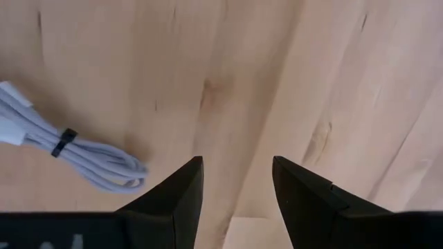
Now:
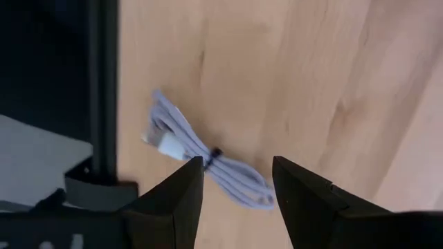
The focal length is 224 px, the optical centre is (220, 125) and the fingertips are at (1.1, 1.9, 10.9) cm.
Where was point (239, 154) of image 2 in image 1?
[103, 134]
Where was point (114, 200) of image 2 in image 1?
out of view
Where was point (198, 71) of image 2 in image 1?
[39, 40]
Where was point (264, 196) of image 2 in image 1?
[133, 179]
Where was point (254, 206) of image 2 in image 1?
[115, 190]
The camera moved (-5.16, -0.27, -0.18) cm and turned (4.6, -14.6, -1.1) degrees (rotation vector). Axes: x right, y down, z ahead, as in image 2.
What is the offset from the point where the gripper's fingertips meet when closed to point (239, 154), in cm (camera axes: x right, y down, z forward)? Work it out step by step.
In image 1: (103, 134)
Lens distortion: small
Corrected for the turn = (103, 134) rotated by (-4.6, 14.6, 1.1) degrees = (168, 149)
Shift in x = 168 − 239 = -71 px
Pixels from centre = 168 − 220 = -52 px
Depth = (focal length × move right − pixels from centre × move ahead) ÷ shift = (224 × (-5.16) − (-52) × (-0.18)) ÷ (-71) = (-1155.84 − 9.36) ÷ (-71) = -1165.2 ÷ (-71) = 16.4 cm
Right of the camera = (x − centre x) × depth ÷ focal length = (239 − 220) × 16.4 ÷ 224 = 1.4 cm
Down from the camera = (y − centre y) × depth ÷ focal length = (154 − 125) × 16.4 ÷ 224 = 2.1 cm
From the fingertips = (right, down, depth) − fingertips = (1.4, 2.1, 16.4) − (1.1, 1.9, 10.9) = (0.3, 0.2, 5.5) cm
Between the fingers? no
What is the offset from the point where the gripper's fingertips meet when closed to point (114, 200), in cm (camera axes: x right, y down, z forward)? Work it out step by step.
In image 1: out of view, so can't triangulate
Depth by eye ≈ 18.1 cm
Right of the camera = (x − centre x) × depth ÷ focal length = (114 − 220) × 18.1 ÷ 224 = -8.6 cm
Down from the camera = (y − centre y) × depth ÷ focal length = (200 − 125) × 18.1 ÷ 224 = 6.1 cm
From the fingertips = (right, down, depth) − fingertips = (-8.6, 6.1, 18.1) − (1.1, 1.9, 10.9) = (-9.7, 4.2, 7.2) cm
Between the fingers? no
